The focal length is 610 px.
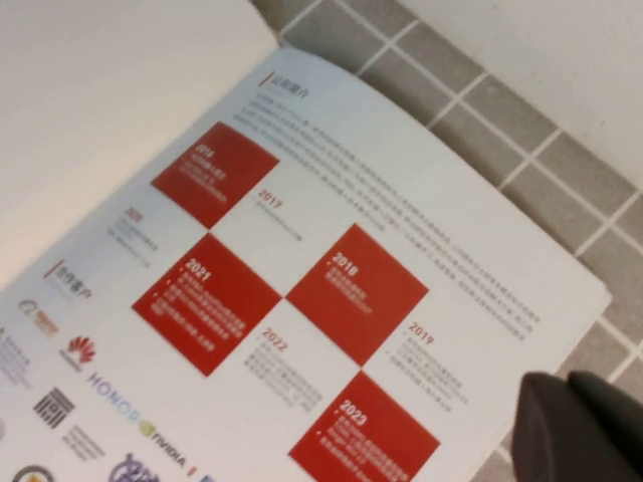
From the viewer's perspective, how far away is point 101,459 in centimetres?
26.2

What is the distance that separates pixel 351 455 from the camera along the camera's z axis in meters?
0.26

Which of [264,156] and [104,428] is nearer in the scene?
[104,428]

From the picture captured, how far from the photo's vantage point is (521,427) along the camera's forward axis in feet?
0.38

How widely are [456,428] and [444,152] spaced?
0.14m

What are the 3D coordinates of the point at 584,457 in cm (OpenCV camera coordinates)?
(3.7, 2.8, 8.5)

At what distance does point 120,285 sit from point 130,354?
3.3 centimetres

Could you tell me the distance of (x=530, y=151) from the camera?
0.32 meters

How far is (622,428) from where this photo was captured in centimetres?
9.3

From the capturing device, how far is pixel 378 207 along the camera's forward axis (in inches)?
11.96

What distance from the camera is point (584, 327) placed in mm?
287

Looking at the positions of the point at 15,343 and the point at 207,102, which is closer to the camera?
the point at 15,343

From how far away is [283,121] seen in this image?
320mm

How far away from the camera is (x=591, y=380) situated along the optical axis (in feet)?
0.36

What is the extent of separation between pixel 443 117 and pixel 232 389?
0.18m

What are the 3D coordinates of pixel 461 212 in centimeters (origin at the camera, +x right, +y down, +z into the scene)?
(7.1, -2.1, 30.5)

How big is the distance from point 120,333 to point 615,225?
0.24 metres

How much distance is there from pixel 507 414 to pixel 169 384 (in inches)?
5.96

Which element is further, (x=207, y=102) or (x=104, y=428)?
(x=207, y=102)

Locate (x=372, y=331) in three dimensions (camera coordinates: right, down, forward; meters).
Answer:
(0.024, 0.036, 0.281)

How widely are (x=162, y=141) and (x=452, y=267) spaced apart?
6.24 inches
